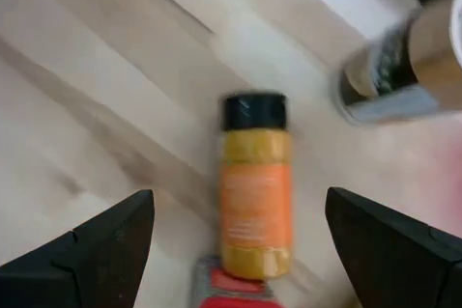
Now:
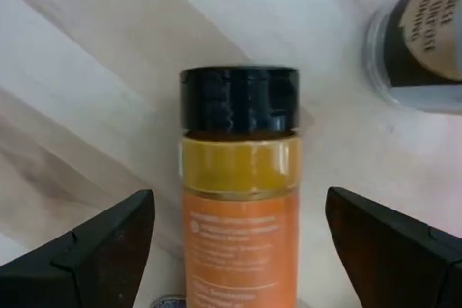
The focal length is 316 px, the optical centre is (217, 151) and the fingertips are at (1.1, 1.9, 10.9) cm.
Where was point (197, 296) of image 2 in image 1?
[229, 231]
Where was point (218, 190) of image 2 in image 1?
[241, 158]
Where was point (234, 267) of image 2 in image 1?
[250, 207]
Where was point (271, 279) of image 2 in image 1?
[273, 216]
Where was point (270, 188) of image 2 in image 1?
[270, 158]
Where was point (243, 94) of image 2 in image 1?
[256, 108]
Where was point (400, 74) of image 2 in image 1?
[349, 101]
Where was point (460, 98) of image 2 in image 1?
[378, 108]
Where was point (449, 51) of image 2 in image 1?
[367, 83]
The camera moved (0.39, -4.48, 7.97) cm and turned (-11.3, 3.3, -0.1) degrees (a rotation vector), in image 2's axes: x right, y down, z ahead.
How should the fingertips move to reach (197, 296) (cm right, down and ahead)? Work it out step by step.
Same point in image 1: (229, 231)
Lens distortion: small
With the camera's turn undone = (229, 231) rotated by (11.3, -3.3, 0.1) degrees = (211, 167)
Disparity in y = 167 - 296 = -129 px
Pixels from centre = 167 - 151 = 16 px
Depth = (focal length * move down - pixels from centre * move ahead) / disparity = (316 * (-4.48) - 16 * 7.97) / (-129) = (-1415.68 - 127.52) / (-129) = -1543.2 / (-129) = 12.0 cm
Right of the camera = (x - centre x) * depth / focal length = (197 - 217) * 12.0 / 316 = -0.8 cm
Down from the camera = (y - centre y) * depth / focal length = (296 - 151) * 12.0 / 316 = 5.5 cm
Offset = (right, down, depth) - fingertips = (-0.8, 5.5, 12.0) - (1.1, 1.9, 10.9) = (-1.9, 3.6, 1.1) cm
Between the fingers? no
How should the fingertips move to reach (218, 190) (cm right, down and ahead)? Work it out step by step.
Same point in image 1: (241, 158)
Lens distortion: small
With the camera's turn undone = (241, 158) rotated by (11.3, -3.3, 0.1) degrees = (223, 95)
Disparity in y = 95 - 190 = -95 px
Pixels from centre = 95 - 151 = -56 px
Depth = (focal length * move down - pixels from centre * move ahead) / disparity = (316 * (-4.48) - (-56) * 7.97) / (-95) = (-1415.68 - (-446.32)) / (-95) = -969.36 / (-95) = 10.2 cm
Right of the camera = (x - centre x) * depth / focal length = (218 - 217) * 10.2 / 316 = 0.0 cm
Down from the camera = (y - centre y) * depth / focal length = (190 - 151) * 10.2 / 316 = 1.3 cm
Offset = (right, down, depth) - fingertips = (0.0, 1.3, 10.2) - (1.1, 1.9, 10.9) = (-1.1, -0.6, -0.7) cm
Between the fingers? yes
